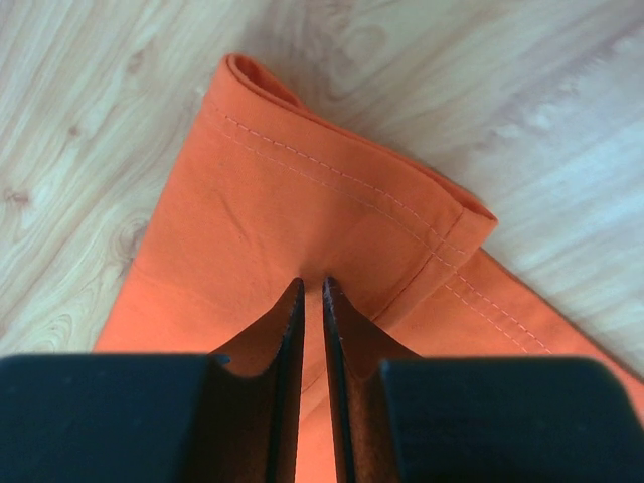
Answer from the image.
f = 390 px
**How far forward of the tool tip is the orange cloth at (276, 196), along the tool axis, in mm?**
Approximately 23 mm.

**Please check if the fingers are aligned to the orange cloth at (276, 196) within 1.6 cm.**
No.

